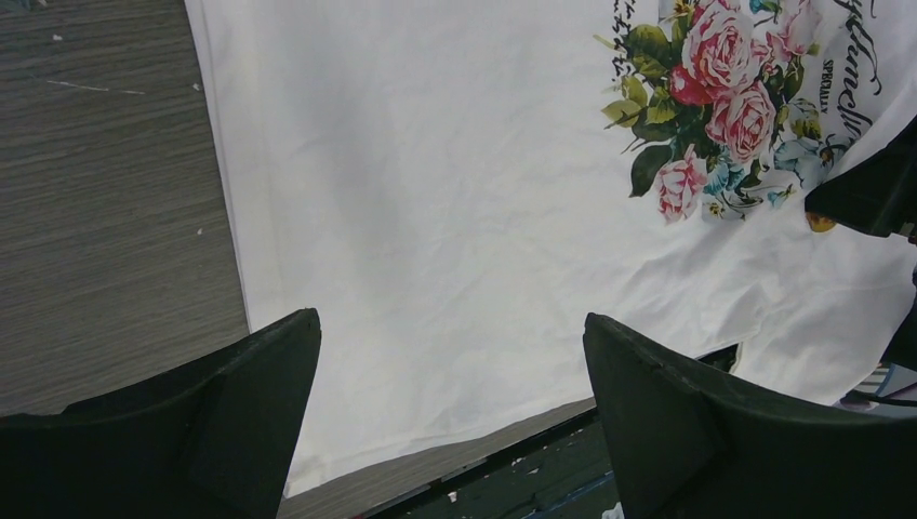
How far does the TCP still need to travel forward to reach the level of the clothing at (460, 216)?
about 5.1 inches
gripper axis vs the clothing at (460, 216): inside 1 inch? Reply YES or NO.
NO
